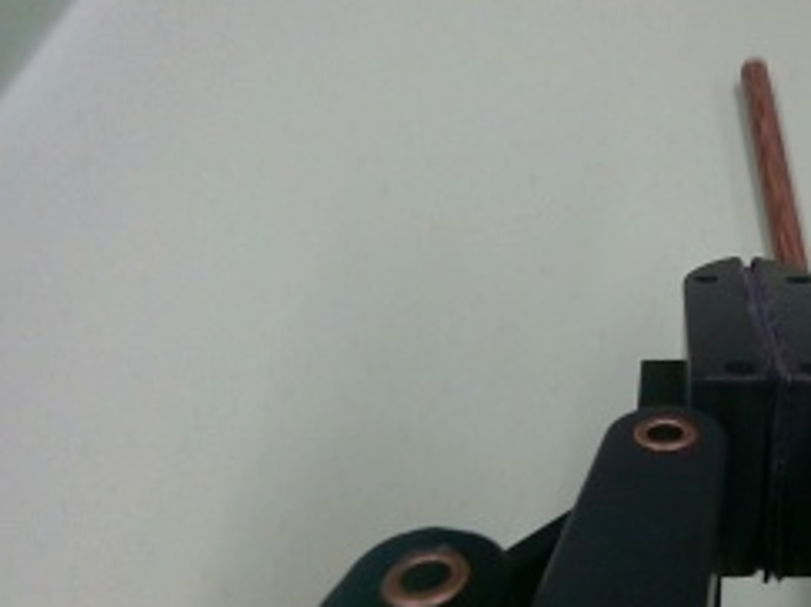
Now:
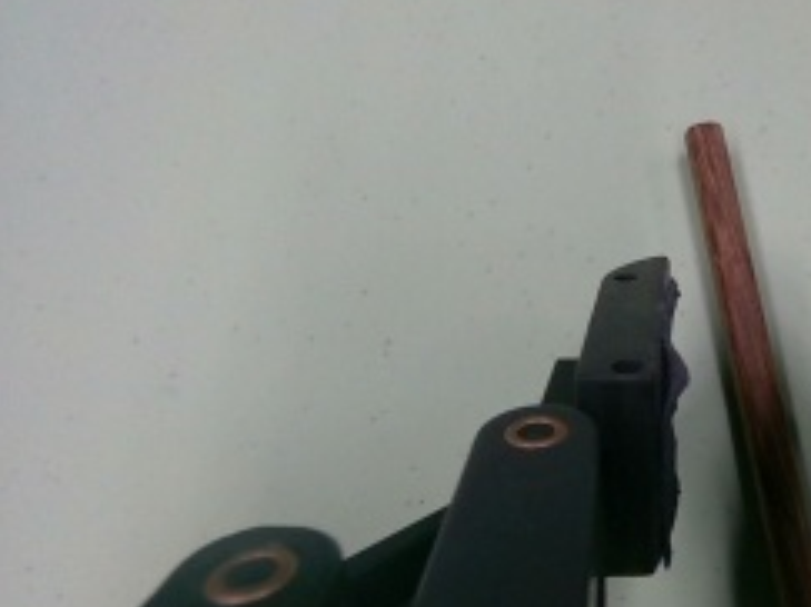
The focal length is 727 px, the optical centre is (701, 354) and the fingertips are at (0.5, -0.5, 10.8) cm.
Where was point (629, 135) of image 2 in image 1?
[698, 69]
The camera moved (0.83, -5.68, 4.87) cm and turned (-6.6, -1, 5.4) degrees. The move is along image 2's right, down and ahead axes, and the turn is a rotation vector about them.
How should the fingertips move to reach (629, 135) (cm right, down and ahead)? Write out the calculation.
Match in image 1: (698, 69)
Lens distortion: small
Without the rotation = (698, 69) rotated by (6.6, 1, -5.4) degrees = (679, -31)
Shift in y = -31 − 135 = -166 px
Pixels from centre = -31 − 354 = -385 px
Depth = (focal length × move down − pixels from centre × move ahead) ÷ shift = (727 × (-5.68) − (-385) × 4.87) ÷ (-166) = (-4129.36 − (-1874.95)) ÷ (-166) = -2254.41 ÷ (-166) = 13.6 cm
Right of the camera = (x − centre x) × depth ÷ focal length = (629 − 701) × 13.6 ÷ 727 = -1.3 cm
Down from the camera = (y − centre y) × depth ÷ focal length = (135 − 354) × 13.6 ÷ 727 = -4.1 cm
From the fingertips = (right, down, depth) − fingertips = (-1.3, -4.1, 13.6) − (0.5, -0.5, 10.8) = (-1.8, -3.6, 2.8) cm
Between the fingers? no
